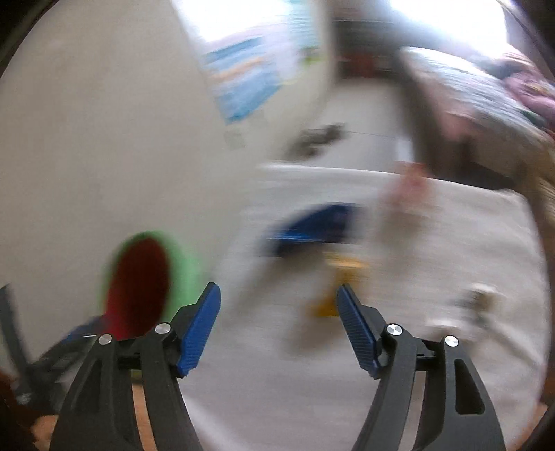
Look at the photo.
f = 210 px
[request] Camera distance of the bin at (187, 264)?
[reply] 10.6 inches
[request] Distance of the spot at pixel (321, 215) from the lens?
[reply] 9.6 inches
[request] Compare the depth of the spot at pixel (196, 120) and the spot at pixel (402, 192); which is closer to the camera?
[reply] The spot at pixel (402, 192)
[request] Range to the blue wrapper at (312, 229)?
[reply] 9.5 inches
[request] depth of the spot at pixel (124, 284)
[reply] 13.3 inches
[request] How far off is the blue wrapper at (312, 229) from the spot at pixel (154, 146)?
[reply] 17.5 inches
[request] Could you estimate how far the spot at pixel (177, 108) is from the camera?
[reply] 17.7 inches
